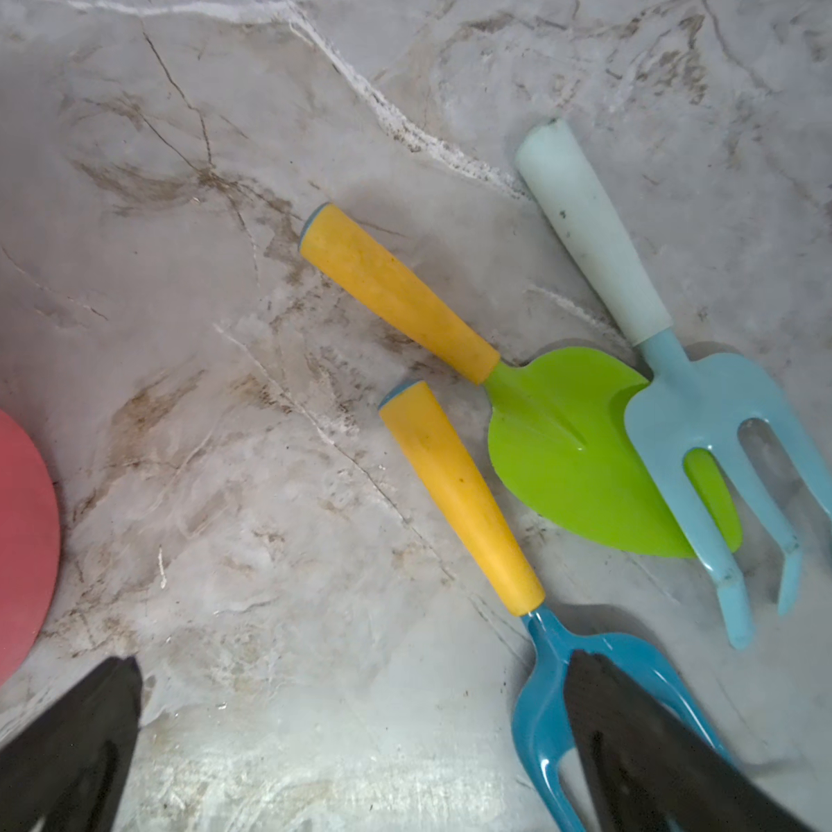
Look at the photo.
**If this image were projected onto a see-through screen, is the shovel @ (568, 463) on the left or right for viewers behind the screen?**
left

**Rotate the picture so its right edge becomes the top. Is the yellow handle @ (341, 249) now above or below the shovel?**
below

